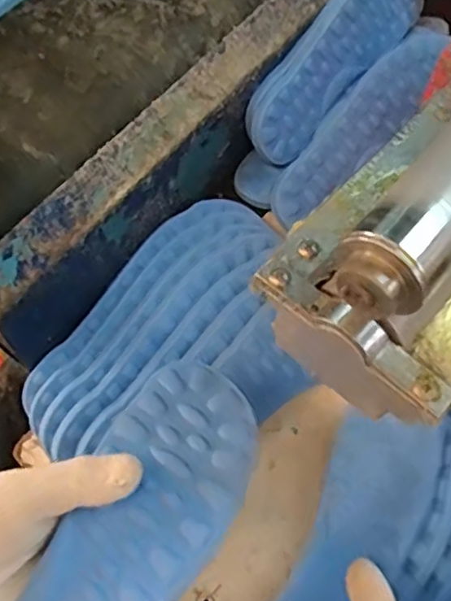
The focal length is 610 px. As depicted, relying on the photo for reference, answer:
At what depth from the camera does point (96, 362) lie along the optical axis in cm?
44.2

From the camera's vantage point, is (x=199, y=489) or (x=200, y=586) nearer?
(x=199, y=489)

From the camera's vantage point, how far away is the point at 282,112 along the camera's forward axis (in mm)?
507

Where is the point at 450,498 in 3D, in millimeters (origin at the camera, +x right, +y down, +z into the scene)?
(132, 115, 373)

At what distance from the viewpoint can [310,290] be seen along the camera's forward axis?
0.913 ft

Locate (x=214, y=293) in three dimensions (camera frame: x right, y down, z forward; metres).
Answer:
(-0.008, -0.005, 0.458)

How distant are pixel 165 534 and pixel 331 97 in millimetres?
393

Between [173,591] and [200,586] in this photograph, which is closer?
[173,591]

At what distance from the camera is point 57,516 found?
11.98 inches

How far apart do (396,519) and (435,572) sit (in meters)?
0.034

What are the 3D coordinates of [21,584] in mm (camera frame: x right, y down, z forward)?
(-100, 139, 306)

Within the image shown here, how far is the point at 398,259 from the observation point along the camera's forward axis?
231 mm

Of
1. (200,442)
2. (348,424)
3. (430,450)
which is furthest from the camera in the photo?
(348,424)

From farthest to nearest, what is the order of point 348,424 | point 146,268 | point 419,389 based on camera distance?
1. point 146,268
2. point 348,424
3. point 419,389

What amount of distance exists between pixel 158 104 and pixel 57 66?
104 millimetres

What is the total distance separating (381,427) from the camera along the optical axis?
406mm

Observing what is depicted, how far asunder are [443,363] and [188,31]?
38.3cm

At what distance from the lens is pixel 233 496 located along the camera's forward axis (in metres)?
0.314

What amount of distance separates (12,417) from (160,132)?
0.247 meters

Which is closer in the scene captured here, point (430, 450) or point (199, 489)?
point (199, 489)

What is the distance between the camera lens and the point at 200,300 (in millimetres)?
456

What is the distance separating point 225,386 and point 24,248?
16.7 centimetres

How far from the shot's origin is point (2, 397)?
1.580ft
